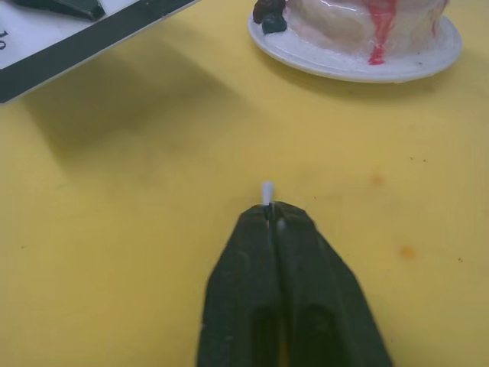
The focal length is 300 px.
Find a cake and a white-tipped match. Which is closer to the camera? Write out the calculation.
Cake: at (377, 30), depth: about 14.2 cm
White-tipped match: at (267, 189), depth: about 11.4 cm
Comparison: 11.4 < 14.2
Closer to the camera: white-tipped match
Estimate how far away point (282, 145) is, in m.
0.132
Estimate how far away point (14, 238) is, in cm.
10.3
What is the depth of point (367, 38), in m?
0.145
